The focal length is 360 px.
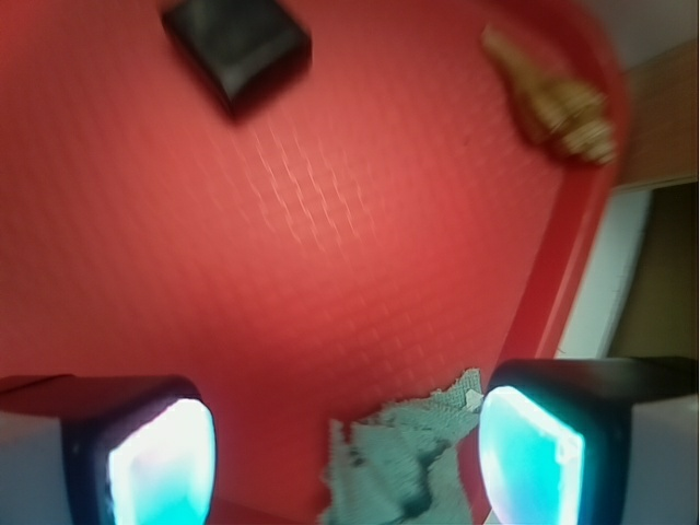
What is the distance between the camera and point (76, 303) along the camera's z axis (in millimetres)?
157

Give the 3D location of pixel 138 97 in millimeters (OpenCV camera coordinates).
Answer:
(-89, -78, 160)

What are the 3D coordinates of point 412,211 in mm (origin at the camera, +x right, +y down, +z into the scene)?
(41, -28, 182)

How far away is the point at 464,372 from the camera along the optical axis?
0.609 feet

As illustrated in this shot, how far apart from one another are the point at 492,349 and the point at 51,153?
0.774ft

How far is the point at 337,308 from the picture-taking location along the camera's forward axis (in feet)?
0.579

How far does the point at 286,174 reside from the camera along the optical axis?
6.74 inches

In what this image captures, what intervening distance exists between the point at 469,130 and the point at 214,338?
0.543ft

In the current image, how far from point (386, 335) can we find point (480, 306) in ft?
0.175

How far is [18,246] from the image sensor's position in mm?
152

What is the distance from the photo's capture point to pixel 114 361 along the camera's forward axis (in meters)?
0.160

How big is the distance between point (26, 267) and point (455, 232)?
206 millimetres

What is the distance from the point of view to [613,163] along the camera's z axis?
176 mm

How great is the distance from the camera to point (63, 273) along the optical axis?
0.512 ft

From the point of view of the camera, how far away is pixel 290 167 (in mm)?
172

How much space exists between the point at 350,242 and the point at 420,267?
38 millimetres

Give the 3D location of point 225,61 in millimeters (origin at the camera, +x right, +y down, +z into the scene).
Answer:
(-45, -88, 149)

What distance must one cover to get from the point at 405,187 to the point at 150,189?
12.1 centimetres
